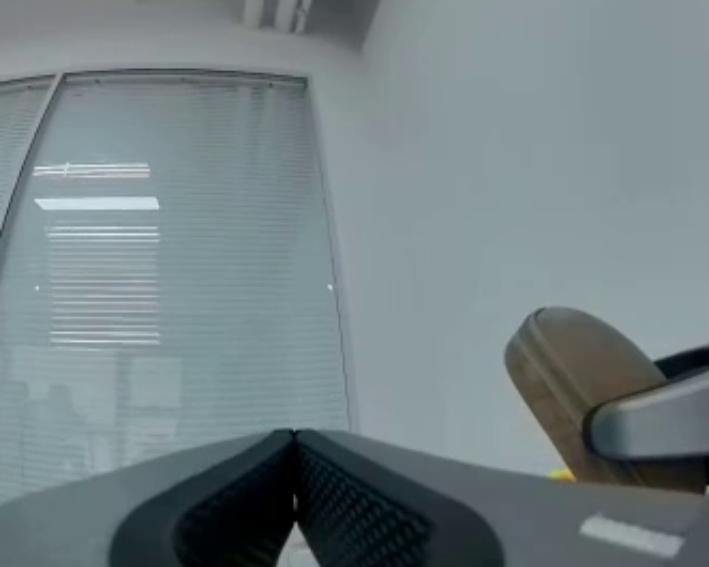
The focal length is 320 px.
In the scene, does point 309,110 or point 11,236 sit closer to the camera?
point 11,236

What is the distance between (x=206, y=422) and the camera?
0.73 m

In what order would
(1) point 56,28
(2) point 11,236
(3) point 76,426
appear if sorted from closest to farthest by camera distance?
1. (3) point 76,426
2. (2) point 11,236
3. (1) point 56,28

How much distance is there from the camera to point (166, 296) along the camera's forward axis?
79.3 cm

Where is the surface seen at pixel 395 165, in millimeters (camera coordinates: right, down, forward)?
(159, -437, 1174)

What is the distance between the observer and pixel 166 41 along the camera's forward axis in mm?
1086

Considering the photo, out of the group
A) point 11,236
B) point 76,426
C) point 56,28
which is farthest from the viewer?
point 56,28

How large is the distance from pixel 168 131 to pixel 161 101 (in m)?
0.18

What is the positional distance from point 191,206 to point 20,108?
93.7 cm

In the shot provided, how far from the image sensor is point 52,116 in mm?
817

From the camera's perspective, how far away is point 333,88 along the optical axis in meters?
1.27

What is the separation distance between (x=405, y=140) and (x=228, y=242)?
713 mm

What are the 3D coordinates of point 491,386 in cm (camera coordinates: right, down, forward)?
(31.8, 23.4, 71.9)

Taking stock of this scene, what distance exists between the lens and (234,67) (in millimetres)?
1136

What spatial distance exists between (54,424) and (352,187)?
1161 mm

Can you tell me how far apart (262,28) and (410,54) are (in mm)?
812

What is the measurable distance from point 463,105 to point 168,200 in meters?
0.92

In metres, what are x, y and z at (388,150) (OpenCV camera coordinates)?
(0.143, -0.517, 1.221)

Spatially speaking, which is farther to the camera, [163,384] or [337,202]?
[337,202]

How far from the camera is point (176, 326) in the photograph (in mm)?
780

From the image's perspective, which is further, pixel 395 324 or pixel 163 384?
pixel 395 324

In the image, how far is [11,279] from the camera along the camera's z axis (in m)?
0.63

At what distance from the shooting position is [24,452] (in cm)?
51.5
